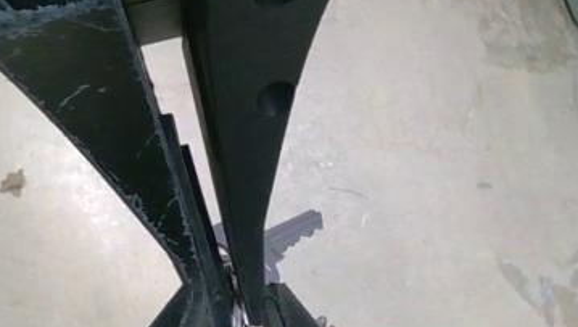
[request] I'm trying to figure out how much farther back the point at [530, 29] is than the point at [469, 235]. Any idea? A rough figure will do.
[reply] 8 centimetres.
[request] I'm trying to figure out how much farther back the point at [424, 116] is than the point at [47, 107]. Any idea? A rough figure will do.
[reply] 37 centimetres.
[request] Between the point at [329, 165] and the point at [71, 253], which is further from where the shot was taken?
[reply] The point at [329, 165].
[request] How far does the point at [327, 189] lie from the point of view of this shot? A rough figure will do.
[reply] 45 centimetres.
